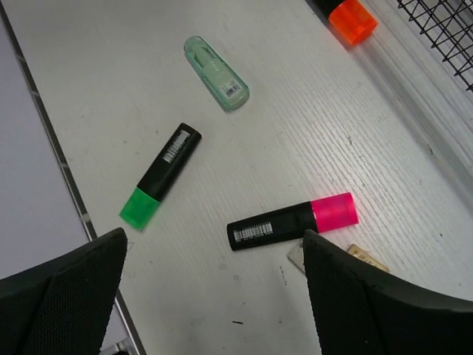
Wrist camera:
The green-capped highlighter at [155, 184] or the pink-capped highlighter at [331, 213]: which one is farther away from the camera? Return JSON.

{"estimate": "green-capped highlighter"}

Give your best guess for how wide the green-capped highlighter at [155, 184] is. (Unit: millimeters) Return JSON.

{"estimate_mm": 26}

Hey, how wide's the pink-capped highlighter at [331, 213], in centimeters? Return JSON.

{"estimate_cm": 2.6}

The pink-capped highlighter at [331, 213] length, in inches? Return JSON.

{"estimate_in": 4.1}

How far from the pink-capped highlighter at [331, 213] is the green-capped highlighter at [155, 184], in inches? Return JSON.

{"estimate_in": 6.0}

